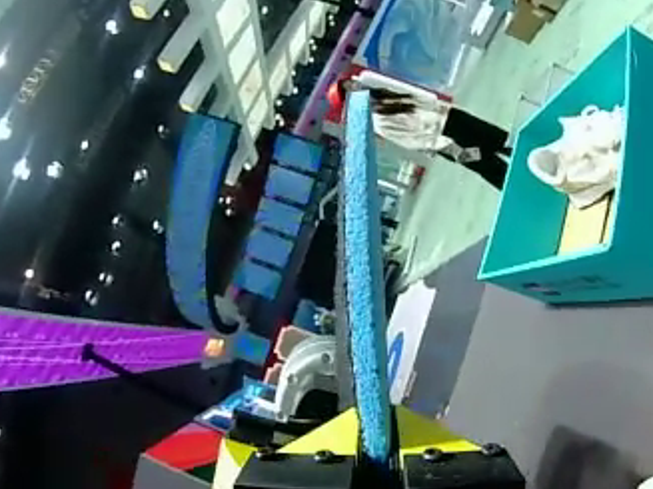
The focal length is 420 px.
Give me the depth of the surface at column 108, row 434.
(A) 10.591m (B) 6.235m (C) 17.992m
(B)
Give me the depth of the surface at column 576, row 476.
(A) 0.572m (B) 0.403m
(B)
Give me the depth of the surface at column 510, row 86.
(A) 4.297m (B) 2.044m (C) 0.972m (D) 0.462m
(A)
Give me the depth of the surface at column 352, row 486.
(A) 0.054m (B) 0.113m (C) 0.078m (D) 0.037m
(C)
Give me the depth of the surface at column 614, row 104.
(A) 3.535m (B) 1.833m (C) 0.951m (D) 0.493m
(D)
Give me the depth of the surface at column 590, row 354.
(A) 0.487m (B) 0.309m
(A)
